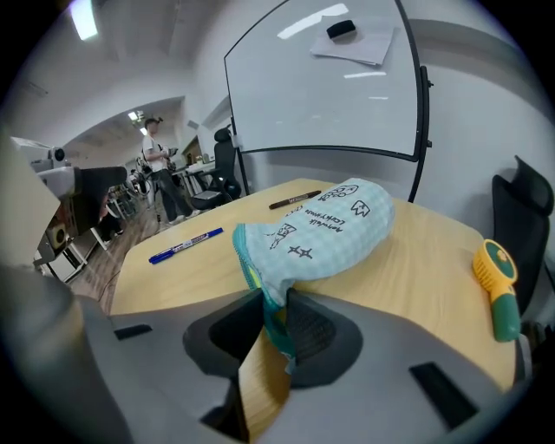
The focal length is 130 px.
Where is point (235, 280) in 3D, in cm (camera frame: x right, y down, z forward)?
(-4.7, 6.3, 13.9)

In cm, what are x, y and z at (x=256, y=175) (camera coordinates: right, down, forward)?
(-25.0, -60.4, 152.0)

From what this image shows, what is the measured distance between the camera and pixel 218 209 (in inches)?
12.98

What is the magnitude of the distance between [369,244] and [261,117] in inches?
35.87

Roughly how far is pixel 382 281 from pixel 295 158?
1078 mm

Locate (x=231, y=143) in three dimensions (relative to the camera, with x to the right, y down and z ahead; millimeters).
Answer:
(-493, -885, 1237)

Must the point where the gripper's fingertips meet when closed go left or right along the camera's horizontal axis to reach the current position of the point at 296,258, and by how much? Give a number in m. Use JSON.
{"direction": "right", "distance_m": 0.023}

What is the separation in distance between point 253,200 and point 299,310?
308 millimetres

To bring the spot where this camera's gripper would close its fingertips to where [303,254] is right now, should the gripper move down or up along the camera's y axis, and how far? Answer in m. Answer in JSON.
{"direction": "up", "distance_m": 0.029}

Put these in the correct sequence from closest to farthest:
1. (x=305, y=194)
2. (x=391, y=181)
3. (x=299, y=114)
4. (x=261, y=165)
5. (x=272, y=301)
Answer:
(x=272, y=301), (x=305, y=194), (x=299, y=114), (x=391, y=181), (x=261, y=165)

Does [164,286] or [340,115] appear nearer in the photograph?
[164,286]

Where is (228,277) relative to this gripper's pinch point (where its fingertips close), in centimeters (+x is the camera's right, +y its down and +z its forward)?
(-5.0, 0.9, 3.6)

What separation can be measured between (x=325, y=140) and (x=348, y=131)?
108mm

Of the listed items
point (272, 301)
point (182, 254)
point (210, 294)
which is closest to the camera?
point (272, 301)

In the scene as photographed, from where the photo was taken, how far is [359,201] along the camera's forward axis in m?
0.119

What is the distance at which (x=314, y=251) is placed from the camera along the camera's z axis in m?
0.104

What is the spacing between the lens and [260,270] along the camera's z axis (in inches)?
4.34

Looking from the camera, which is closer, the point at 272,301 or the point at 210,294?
the point at 272,301

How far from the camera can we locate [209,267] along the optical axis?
0.159 metres

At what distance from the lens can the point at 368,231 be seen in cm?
11.0

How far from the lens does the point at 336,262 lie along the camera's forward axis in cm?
10.1

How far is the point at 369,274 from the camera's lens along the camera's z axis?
12.1 cm

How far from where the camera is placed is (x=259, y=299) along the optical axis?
0.091m

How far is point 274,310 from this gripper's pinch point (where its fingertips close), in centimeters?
2.0

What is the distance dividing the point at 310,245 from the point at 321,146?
58.6cm
